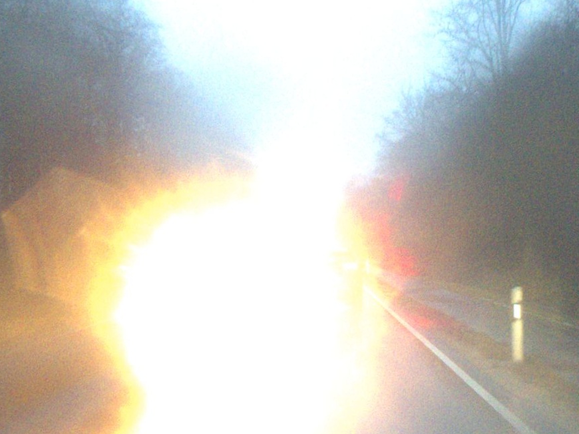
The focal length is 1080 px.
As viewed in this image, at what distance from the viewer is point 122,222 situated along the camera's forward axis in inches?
2417

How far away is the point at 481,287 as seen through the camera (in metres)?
15.3

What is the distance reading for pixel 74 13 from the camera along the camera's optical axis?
109 feet

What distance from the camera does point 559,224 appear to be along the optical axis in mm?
45942

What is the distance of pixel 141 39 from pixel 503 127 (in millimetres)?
26311

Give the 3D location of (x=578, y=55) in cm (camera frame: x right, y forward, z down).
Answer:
(949, 3507, -507)

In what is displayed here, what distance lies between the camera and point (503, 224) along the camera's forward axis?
54.8 metres

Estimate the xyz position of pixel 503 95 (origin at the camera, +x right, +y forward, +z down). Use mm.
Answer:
(10869, 54436, -5906)

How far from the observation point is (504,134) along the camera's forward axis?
180 ft

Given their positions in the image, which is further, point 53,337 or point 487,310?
point 53,337

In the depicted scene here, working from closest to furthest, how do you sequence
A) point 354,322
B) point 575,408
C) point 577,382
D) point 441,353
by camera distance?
point 575,408, point 577,382, point 441,353, point 354,322

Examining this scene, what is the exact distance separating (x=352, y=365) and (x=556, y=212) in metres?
23.4

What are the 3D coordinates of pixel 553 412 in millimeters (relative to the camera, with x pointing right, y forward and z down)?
(2588, 10405, 1832)

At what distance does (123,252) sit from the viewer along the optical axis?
62028 mm

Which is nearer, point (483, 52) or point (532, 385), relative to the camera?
point (532, 385)

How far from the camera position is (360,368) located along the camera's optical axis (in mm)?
24766

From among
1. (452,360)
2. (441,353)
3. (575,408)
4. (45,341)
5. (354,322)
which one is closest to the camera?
(575,408)

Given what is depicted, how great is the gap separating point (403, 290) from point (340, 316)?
1580mm

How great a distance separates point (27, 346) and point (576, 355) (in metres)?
8.90

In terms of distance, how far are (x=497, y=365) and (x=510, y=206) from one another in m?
40.6

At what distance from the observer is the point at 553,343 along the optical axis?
593 inches

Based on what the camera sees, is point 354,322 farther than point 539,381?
Yes

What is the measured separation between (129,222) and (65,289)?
20.2 meters
